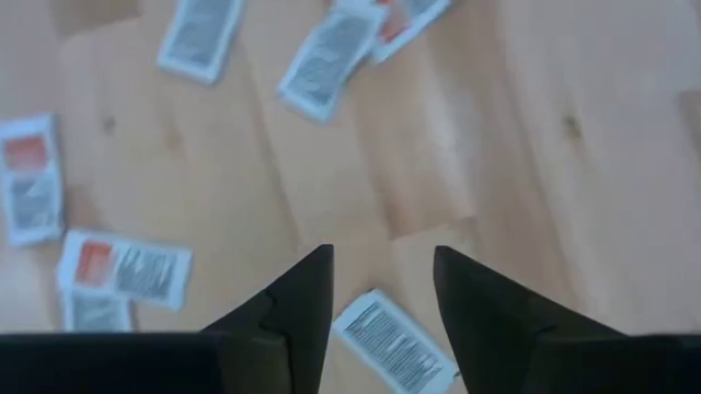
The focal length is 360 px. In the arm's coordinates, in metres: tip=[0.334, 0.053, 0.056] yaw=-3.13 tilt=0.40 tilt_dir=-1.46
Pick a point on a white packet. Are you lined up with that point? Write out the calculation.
White packet: at (391, 340)
Where the gripper would land: (378, 239)
Offset right in the image ≈ 0.006 m
Offset up in the image ≈ -0.050 m
Image right, in the arm's axes = (cos(yaw), sin(yaw)) = (cos(-3.13), sin(-3.13)) = (-1.000, -0.012)
Image up, in the arm's axes = (-sin(yaw), cos(yaw)) = (0.012, -1.000)
Move = offset right × image right + offset up × image up = 0.006 × (-1.000, -0.012) + (-0.050) × (0.012, -1.000) = (-0.007, 0.050) m
New position = tip + move = (0.334, 0.053) + (-0.007, 0.050) = (0.327, 0.103) m
Distance to move = √((-0.007)² + 0.050²) = 0.050 m
Lined up (within 0.02 m)? 0.050 ≥ 0.02, so no
